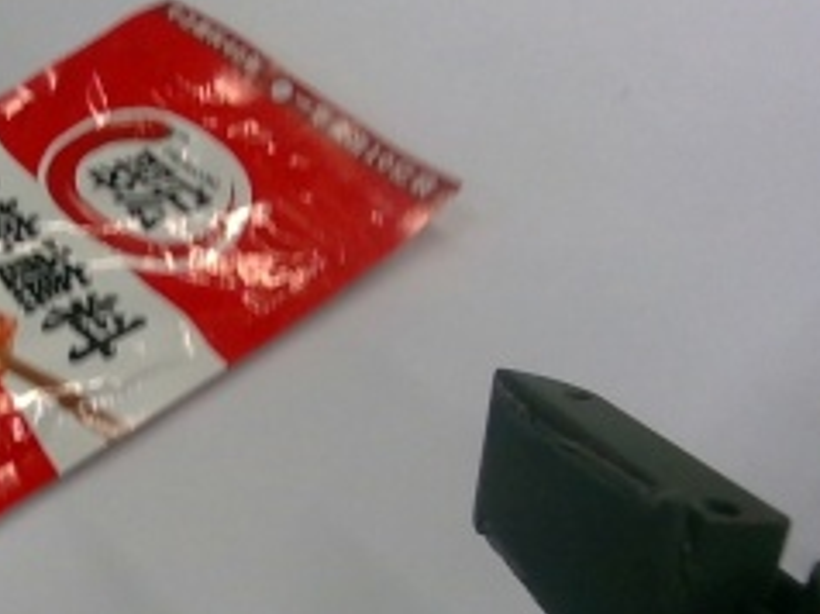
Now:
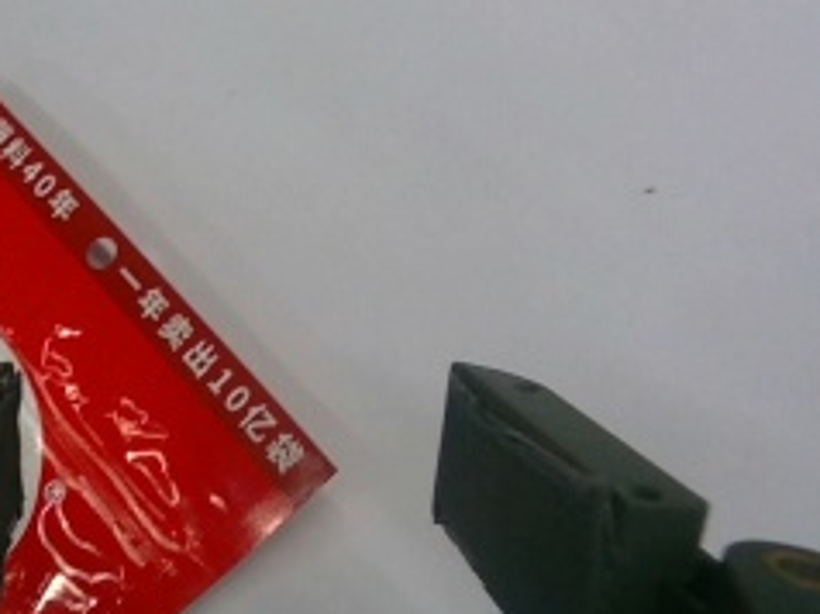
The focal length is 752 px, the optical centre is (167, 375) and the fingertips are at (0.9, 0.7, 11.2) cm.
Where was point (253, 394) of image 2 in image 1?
[396, 156]
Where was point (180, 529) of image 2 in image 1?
[345, 233]
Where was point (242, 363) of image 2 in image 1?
[386, 138]
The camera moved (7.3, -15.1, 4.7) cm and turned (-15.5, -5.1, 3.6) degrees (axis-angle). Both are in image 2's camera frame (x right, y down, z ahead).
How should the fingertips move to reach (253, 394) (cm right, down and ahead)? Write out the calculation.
Match in image 1: (396, 156)
Lens distortion: small
Without the rotation = (396, 156) rotated by (15.5, 5.1, -3.6) degrees = (485, -123)
Shift in y = -123 - 394 = -517 px
Pixels from centre = -123 - 375 = -498 px
Depth = (focal length * move down - pixels from centre * move ahead) / shift = (752 * (-15.1) - (-498) * 4.7) / (-517) = (-11355.2 - (-2340.6)) / (-517) = -9014.6 / (-517) = 17.4 cm
Right of the camera = (x - centre x) * depth / focal length = (253 - 167) * 17.4 / 752 = 2.0 cm
Down from the camera = (y - centre y) * depth / focal length = (394 - 375) * 17.4 / 752 = 0.4 cm
Offset = (right, down, depth) - fingertips = (2.0, 0.4, 17.4) - (0.9, 0.7, 11.2) = (1.1, -0.3, 6.2) cm
If I closed now, would that point be between the fingertips? no
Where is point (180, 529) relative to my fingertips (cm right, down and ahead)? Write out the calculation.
Match in image 1: (345, 233)
Lens distortion: small
Without the rotation = (345, 233) rotated by (15.5, 5.1, -3.6) degrees = (422, -17)
Shift in y = -17 - 529 = -546 px
Pixels from centre = -17 - 375 = -392 px
Depth = (focal length * move down - pixels from centre * move ahead) / shift = (752 * (-15.1) - (-392) * 4.7) / (-546) = (-11355.2 - (-1842.4)) / (-546) = -9512.8 / (-546) = 17.4 cm
Right of the camera = (x - centre x) * depth / focal length = (180 - 167) * 17.4 / 752 = 0.3 cm
Down from the camera = (y - centre y) * depth / focal length = (529 - 375) * 17.4 / 752 = 3.6 cm
Offset = (right, down, depth) - fingertips = (0.3, 3.6, 17.4) - (0.9, 0.7, 11.2) = (-0.6, 2.9, 6.2) cm
If I closed now, would that point be between the fingertips? no
